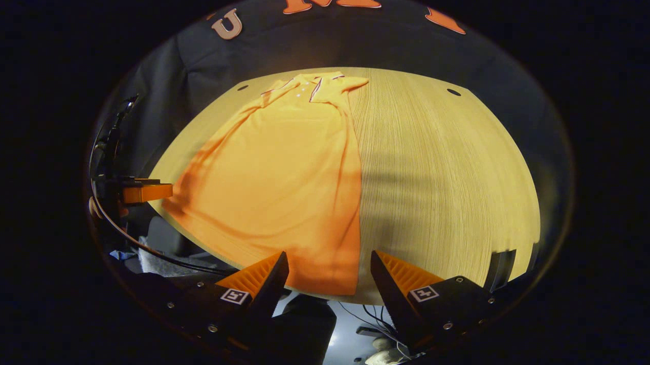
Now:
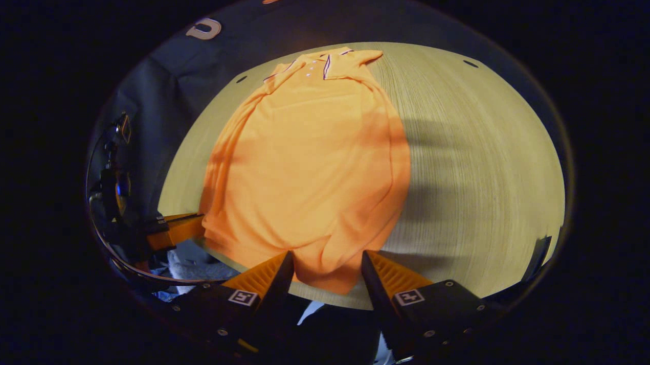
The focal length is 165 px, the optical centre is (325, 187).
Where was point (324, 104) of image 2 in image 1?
[302, 124]
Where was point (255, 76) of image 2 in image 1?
[255, 87]
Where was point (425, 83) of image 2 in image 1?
[395, 112]
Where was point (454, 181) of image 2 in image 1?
[394, 193]
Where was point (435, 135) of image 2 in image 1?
[386, 157]
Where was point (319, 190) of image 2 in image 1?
[282, 190]
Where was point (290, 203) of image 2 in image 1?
[258, 198]
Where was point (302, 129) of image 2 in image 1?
[280, 143]
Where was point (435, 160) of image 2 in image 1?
[380, 176]
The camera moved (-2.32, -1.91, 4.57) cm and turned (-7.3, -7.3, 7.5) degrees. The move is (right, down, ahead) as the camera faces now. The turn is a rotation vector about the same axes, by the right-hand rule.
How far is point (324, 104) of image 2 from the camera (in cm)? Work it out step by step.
Match in image 1: (302, 124)
Lens distortion: too large to triangulate
Depth by eye ≈ 20.6 cm
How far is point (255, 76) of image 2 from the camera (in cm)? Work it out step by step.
Match in image 1: (255, 87)
Lens distortion: too large to triangulate
Depth by eye ≈ 39.3 cm
